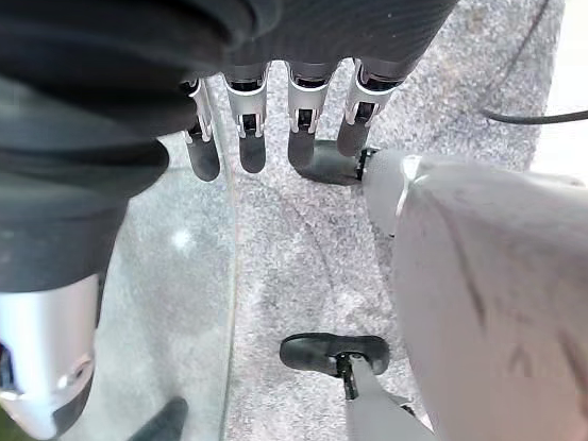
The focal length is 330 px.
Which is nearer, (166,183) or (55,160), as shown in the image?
(55,160)

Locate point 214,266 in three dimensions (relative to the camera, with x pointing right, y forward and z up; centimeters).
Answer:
(-15.8, 64.9, -9.0)

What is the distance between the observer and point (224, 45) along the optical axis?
7.4cm

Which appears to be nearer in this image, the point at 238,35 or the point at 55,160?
the point at 55,160

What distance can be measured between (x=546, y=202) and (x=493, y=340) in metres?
0.053

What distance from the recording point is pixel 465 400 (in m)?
0.125

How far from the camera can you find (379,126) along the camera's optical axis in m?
0.605

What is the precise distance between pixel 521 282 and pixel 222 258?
22.64 inches

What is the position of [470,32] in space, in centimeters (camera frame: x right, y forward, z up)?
(28.3, 58.6, 30.3)

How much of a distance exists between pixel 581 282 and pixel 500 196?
62mm

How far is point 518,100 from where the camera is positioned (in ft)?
1.947

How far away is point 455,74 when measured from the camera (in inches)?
23.24

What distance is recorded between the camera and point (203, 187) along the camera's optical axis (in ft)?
2.041

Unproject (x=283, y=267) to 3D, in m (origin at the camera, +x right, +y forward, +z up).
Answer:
(-0.021, 0.650, -0.091)

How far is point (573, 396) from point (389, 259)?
546 mm

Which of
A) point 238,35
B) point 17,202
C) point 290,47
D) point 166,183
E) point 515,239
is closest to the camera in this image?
point 17,202

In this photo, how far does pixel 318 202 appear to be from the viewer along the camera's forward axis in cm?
63.1

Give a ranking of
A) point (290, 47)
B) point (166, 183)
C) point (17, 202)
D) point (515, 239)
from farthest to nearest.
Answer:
point (166, 183) → point (515, 239) → point (290, 47) → point (17, 202)

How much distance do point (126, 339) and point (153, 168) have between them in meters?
0.739

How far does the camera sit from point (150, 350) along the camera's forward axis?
2.242ft

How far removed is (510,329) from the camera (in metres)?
0.114

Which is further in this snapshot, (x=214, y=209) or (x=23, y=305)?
(x=214, y=209)

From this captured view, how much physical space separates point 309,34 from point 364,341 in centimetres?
64.7
